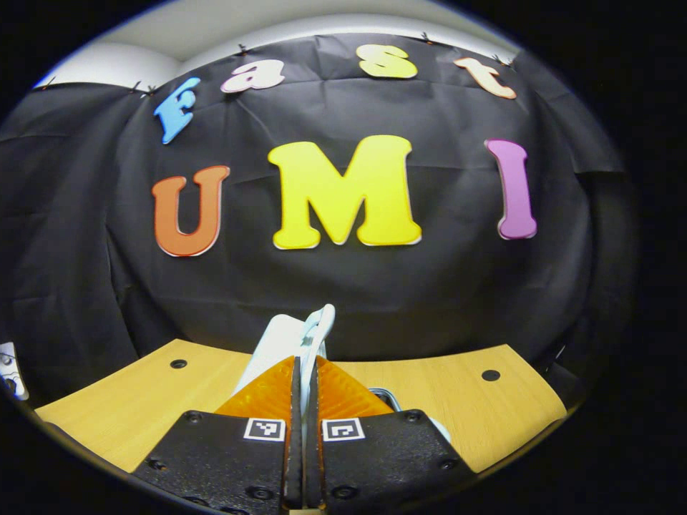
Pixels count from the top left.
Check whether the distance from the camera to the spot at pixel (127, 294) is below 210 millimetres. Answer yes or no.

No

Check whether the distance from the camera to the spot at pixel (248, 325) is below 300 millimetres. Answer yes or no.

No

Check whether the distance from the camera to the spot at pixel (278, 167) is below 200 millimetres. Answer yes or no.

No

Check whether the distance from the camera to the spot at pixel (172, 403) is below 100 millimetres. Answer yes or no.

No

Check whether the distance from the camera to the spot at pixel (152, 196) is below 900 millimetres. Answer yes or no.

Yes

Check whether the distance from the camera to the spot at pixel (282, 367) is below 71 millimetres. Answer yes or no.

No

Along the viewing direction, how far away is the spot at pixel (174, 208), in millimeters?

512 millimetres

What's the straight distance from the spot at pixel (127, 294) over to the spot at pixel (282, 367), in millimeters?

832 millimetres

